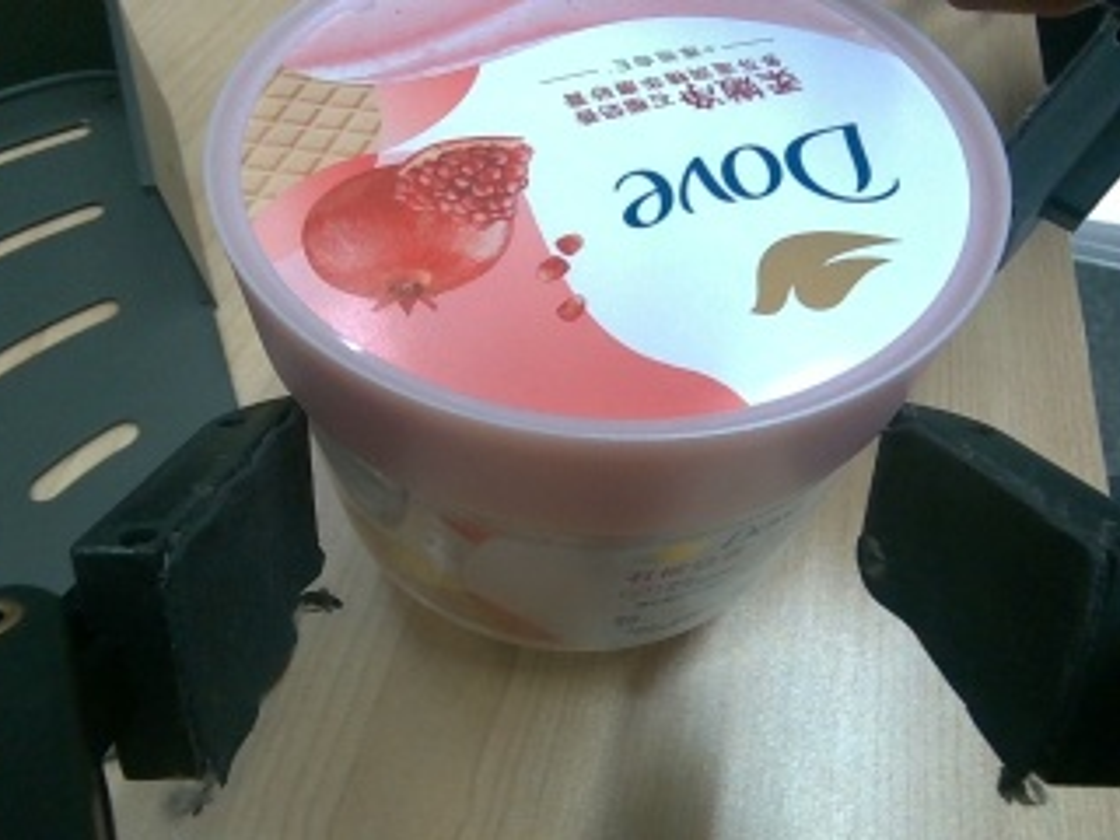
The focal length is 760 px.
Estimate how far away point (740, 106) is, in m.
0.08
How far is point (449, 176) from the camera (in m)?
0.08
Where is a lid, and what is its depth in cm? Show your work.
Position in the image: (617, 211)
Edges: (218, 210), (1006, 210)
Size in pixels = 1006 - 218 = 788 px
Actual size ~ 7.9 cm
Distance = focal length * actual size / size in pixels = 760 * 7.9 / 788 = 7.6 cm
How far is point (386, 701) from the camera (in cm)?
14.1
